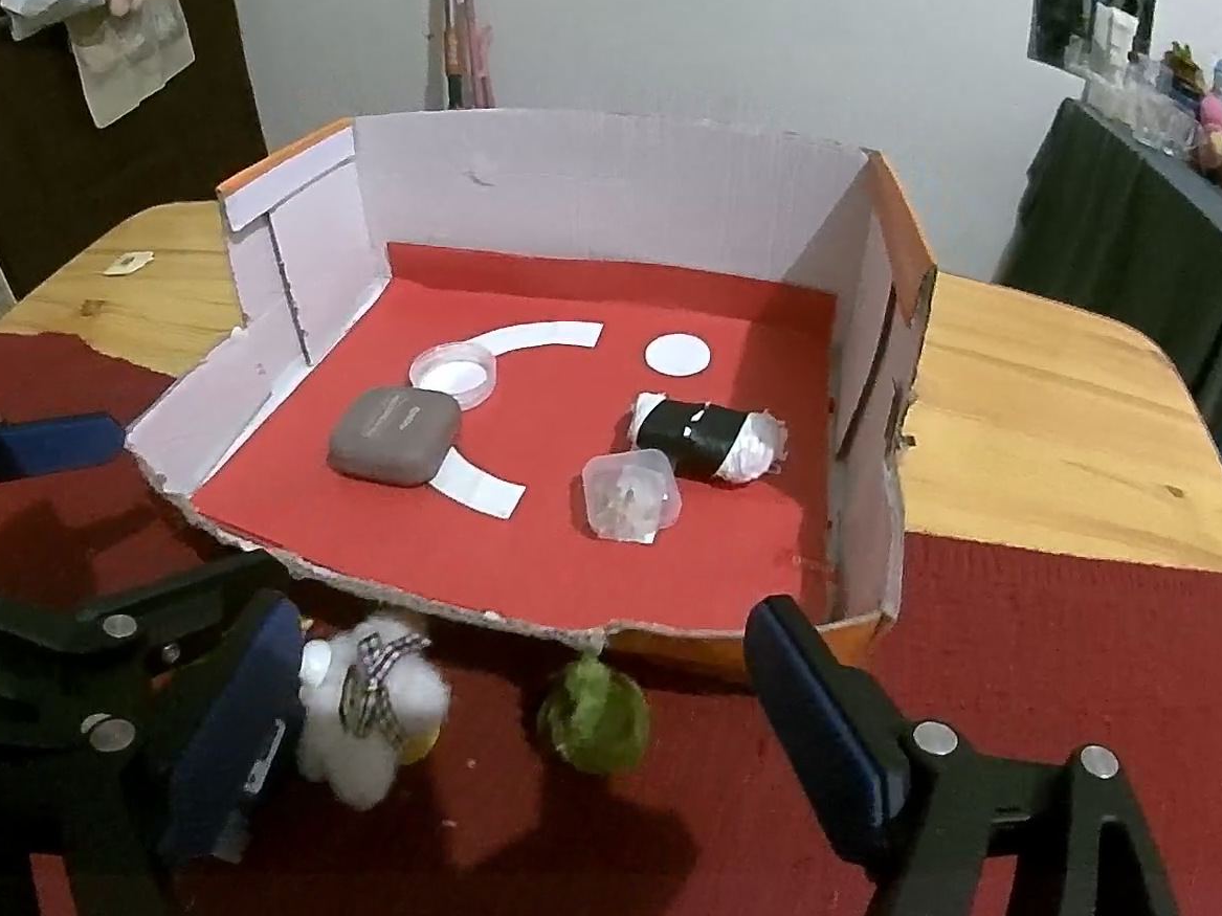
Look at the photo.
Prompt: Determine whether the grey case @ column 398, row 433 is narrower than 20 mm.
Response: no

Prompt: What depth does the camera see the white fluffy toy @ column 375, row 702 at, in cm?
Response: around 16.1 cm

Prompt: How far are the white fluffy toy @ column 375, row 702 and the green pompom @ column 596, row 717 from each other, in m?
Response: around 0.059 m

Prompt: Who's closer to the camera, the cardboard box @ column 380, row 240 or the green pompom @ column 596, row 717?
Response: the green pompom

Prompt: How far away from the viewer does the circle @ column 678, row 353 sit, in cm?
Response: around 31.4 cm

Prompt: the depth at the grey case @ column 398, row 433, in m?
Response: around 0.259 m

